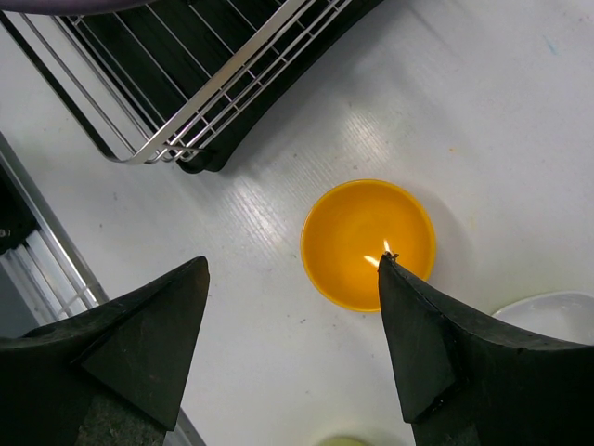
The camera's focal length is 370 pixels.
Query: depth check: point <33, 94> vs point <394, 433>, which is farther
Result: Point <33, 94> is farther.
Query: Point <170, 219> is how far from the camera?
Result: Looks like 16.3 inches.
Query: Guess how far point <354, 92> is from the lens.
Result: Close to 14.3 inches.
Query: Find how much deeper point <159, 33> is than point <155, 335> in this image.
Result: Around 11.2 inches deeper.
